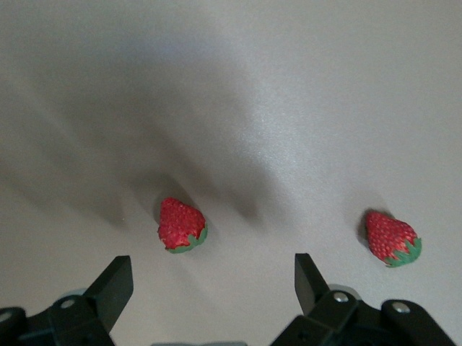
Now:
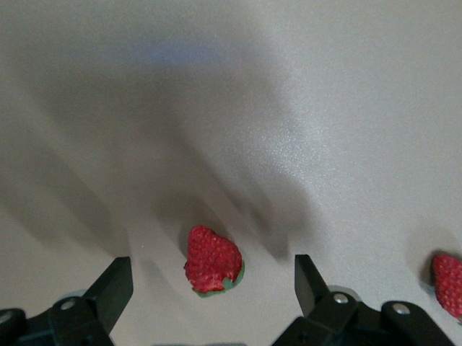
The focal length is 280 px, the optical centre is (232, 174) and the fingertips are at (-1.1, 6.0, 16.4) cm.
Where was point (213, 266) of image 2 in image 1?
[180, 225]
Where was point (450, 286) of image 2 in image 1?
[376, 235]
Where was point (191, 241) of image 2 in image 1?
[162, 209]
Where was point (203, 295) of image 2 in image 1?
[172, 251]
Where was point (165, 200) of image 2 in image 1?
[141, 176]
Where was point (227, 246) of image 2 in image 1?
[191, 211]
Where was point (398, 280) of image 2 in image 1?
[340, 237]
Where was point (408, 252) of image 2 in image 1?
[345, 212]
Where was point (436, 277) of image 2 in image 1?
[368, 230]
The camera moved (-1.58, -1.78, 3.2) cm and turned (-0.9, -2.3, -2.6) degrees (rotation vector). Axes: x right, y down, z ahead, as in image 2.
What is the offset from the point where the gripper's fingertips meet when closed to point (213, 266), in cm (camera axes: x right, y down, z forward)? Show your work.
Match in image 1: (180, 225)
Lens distortion: small
Corrected for the turn = (180, 225) rotated by (0.9, 2.3, 2.6) degrees = (190, 218)
Disparity in y = 218 − 266 = -48 px
Pixels from centre = 218 − 174 = 44 px
Depth = (focal length × move down − pixels from centre × move ahead) / disparity = (280 × (-1.78) − 44 × 3.2) / (-48) = (-498.4 − 140.8) / (-48) = -639.2 / (-48) = 13.3 cm
Right of the camera = (x − centre x) × depth / focal length = (213 − 232) × 13.3 / 280 = -0.9 cm
Down from the camera = (y − centre y) × depth / focal length = (266 − 174) × 13.3 / 280 = 4.4 cm
Offset = (right, down, depth) − fingertips = (-0.9, 4.4, 13.3) − (-1.1, 6.0, 16.4) = (0.2, -1.6, -3.1) cm
Would the fingertips close on that exact spot? no
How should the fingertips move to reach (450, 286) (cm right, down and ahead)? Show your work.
Match in image 1: (376, 235)
Lens distortion: small
Corrected for the turn = (376, 235) rotated by (0.9, 2.3, 2.6) degrees = (387, 239)
Disparity in x = 387 − 450 = -63 px
Pixels from centre = 387 − 232 = 155 px
Depth = (focal length × move right − pixels from centre × move ahead) / disparity = (280 × (-1.58) − 155 × 3.2) / (-63) = (-442.4 − 496) / (-63) = -938.4 / (-63) = 14.9 cm
Right of the camera ≈ 11.7 cm
Down from the camera ≈ 6.1 cm
Offset = (right, down, depth) − fingertips = (11.7, 6.1, 14.9) − (-1.1, 6.0, 16.4) = (12.8, 0.1, -1.5) cm
Would the fingertips close on that exact spot? no
